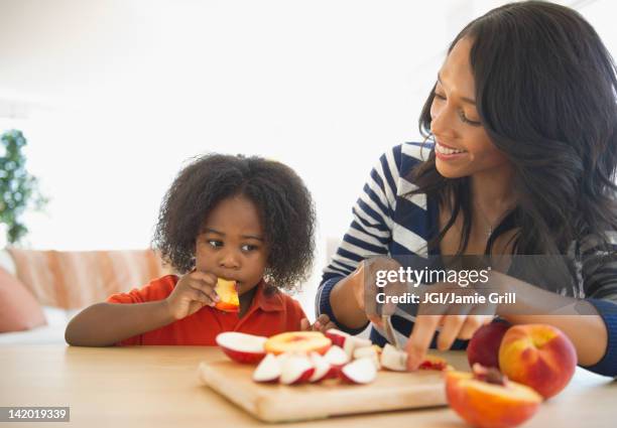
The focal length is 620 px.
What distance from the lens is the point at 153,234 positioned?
5.87ft

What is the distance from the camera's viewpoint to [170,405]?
74 cm

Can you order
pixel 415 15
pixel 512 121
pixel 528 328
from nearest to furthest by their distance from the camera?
1. pixel 528 328
2. pixel 512 121
3. pixel 415 15

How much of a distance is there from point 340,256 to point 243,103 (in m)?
6.94

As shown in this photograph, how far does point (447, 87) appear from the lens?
1.18 meters

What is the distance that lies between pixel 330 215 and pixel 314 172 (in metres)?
0.80

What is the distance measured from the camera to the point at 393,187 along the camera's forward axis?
4.79 ft

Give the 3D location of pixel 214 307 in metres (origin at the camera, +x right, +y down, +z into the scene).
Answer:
(-0.24, 0.23, 1.54)

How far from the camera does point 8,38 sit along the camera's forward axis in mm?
5898

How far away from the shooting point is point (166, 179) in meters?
8.54

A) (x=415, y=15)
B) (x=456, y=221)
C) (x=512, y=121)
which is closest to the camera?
(x=512, y=121)

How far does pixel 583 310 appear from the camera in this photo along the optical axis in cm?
100

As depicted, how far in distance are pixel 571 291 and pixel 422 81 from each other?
535cm

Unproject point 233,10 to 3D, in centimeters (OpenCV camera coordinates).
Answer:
(-65, -177, 538)

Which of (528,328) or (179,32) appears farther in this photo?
(179,32)

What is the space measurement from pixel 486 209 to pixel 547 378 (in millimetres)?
643

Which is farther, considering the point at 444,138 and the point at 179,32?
the point at 179,32

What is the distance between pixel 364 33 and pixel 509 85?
4.80 metres

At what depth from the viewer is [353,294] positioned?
1.25 metres

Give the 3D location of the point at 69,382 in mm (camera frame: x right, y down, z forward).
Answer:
(-337, 237, 870)

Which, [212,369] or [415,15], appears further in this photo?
[415,15]

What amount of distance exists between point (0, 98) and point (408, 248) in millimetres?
7646

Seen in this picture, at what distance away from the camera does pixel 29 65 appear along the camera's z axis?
22.0 feet
